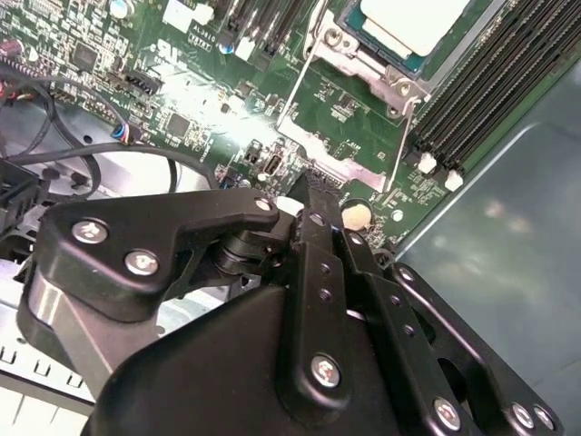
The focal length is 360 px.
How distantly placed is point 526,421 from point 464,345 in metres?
0.022

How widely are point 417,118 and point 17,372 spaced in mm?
270

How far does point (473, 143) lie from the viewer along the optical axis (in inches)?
8.08

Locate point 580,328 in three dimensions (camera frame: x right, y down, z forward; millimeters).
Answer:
(200, 77, 244)

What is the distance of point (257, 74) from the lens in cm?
19.4

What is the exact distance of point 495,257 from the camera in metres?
0.212

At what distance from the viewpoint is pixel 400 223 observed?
0.240 metres

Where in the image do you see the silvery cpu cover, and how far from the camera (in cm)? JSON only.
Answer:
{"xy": [377, 74], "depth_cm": 18.7}

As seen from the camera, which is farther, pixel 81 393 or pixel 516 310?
pixel 516 310

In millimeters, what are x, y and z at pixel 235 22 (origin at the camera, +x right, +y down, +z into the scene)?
(-25, -93, 171)

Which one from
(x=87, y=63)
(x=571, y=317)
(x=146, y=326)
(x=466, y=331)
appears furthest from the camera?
(x=571, y=317)

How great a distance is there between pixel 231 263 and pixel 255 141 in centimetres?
11.8

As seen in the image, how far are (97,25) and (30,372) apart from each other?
0.196m

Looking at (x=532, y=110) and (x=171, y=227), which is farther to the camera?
(x=532, y=110)

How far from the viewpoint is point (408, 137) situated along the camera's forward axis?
209 millimetres

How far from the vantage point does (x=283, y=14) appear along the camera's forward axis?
0.580 feet

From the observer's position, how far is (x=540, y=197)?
0.172 m

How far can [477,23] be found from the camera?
17.6 centimetres
